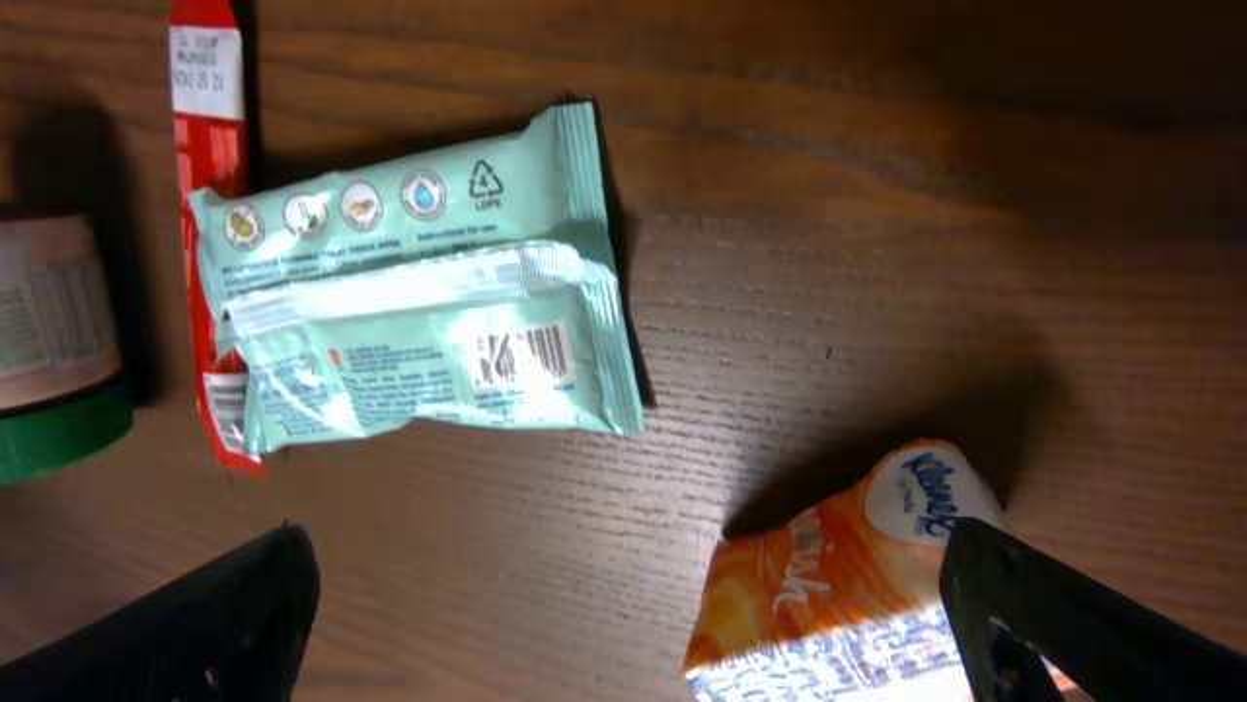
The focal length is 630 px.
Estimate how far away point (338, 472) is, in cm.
22.5
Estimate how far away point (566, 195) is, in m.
0.160
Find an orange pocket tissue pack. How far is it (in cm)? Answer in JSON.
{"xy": [821, 626], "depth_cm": 12.4}
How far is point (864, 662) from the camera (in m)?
0.121
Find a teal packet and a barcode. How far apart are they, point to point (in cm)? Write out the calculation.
Teal packet: at (474, 338), depth ≈ 16.9 cm
Barcode: at (527, 353), depth ≈ 16.8 cm
Offset across the image ≈ 1.5 cm
Depth offset = 16.9 − 16.8 = 0.1 cm
Distance = √(offset across the image² + depth offset²) = √(1.5² + 0.1²) = 1.5 cm
